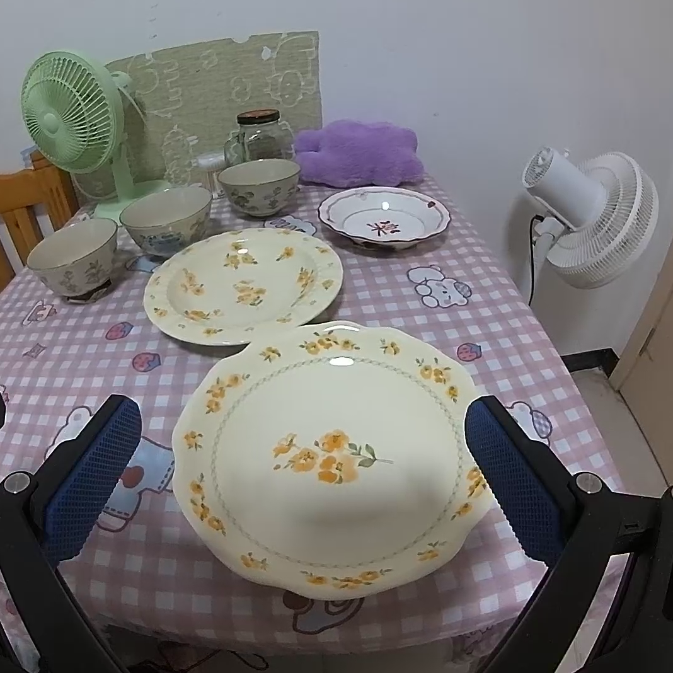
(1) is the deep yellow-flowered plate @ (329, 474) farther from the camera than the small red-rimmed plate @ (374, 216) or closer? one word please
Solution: closer
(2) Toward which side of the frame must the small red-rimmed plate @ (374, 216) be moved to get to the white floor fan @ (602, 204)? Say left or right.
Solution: right
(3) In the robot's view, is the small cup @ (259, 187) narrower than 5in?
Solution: yes
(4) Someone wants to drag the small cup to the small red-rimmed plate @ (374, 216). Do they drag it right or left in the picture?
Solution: right
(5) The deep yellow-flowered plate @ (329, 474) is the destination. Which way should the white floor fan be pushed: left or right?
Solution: left
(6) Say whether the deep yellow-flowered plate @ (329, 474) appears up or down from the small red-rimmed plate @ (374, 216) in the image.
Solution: down
